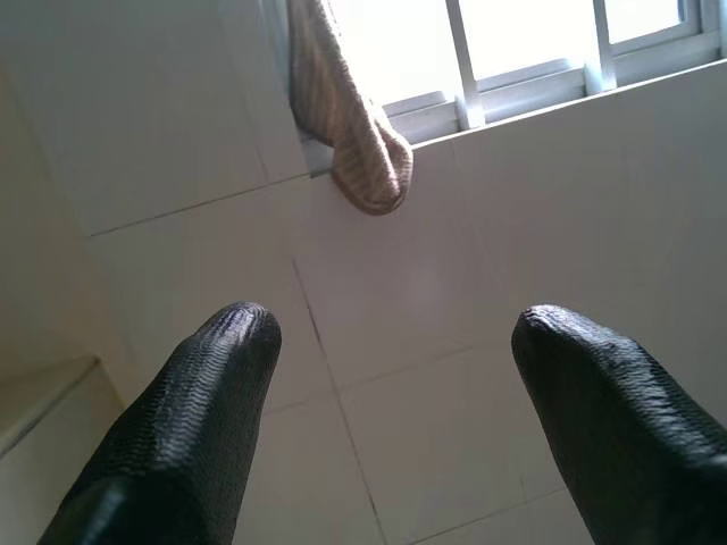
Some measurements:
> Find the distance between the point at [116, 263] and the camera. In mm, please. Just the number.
461
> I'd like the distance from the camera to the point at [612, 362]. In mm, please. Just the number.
71
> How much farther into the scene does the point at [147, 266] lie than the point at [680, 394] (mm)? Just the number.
399
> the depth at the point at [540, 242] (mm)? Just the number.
518
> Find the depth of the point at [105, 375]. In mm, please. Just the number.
484
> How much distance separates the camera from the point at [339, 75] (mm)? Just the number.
423
